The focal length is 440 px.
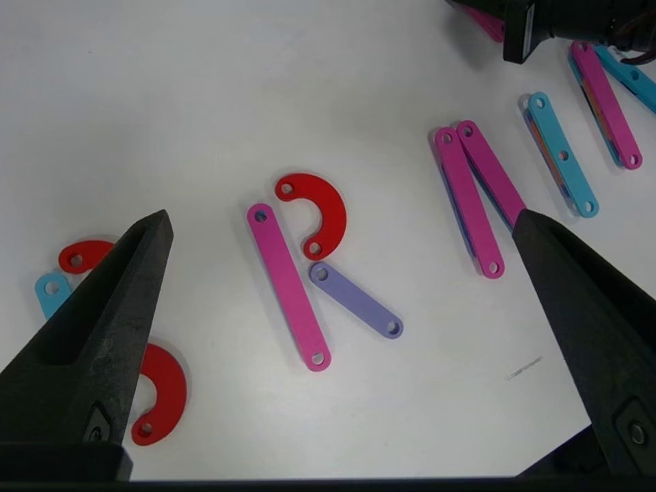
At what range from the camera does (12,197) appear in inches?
11.66

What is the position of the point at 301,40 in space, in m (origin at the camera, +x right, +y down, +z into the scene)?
(-0.021, -0.165, 0.351)

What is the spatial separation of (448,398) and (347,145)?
21.9 cm

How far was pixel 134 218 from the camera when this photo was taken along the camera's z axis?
31.3 cm

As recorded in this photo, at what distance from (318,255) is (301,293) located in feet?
0.104

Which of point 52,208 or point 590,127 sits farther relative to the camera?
point 590,127

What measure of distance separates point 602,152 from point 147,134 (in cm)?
39.7

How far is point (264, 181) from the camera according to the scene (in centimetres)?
33.7

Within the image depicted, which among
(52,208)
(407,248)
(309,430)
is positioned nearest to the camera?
(52,208)

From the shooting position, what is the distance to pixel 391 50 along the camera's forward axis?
368 mm

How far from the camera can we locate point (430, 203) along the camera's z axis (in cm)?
36.8

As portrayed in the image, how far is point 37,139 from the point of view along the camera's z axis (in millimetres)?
302

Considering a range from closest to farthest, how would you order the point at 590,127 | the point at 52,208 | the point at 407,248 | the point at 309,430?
the point at 52,208 → the point at 309,430 → the point at 407,248 → the point at 590,127

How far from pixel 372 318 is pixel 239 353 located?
105 millimetres

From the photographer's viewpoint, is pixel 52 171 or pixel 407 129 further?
pixel 407 129

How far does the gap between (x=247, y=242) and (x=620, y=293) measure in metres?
0.267

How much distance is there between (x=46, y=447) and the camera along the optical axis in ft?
0.196

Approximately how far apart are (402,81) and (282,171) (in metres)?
0.129

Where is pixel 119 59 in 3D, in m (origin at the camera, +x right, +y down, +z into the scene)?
(-0.154, -0.138, 0.319)

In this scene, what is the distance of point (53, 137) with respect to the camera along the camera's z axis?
30.5 cm

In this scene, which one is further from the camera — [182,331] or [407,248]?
[407,248]

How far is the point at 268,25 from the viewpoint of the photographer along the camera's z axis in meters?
0.346

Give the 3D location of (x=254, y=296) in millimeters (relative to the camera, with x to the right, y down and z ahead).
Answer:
(-55, 38, 330)
